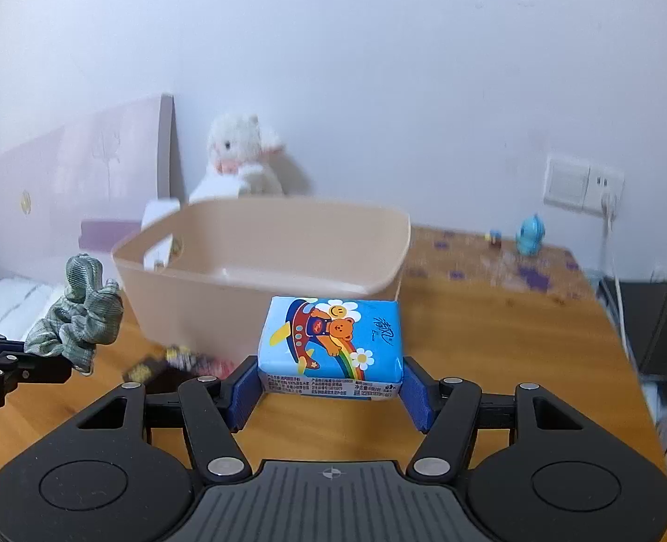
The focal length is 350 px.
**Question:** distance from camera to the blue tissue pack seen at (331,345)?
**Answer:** The depth is 13.4cm.

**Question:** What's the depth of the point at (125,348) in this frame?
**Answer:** Maybe 36.5cm.

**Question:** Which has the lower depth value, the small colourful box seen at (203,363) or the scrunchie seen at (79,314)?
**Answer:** Going with the scrunchie.

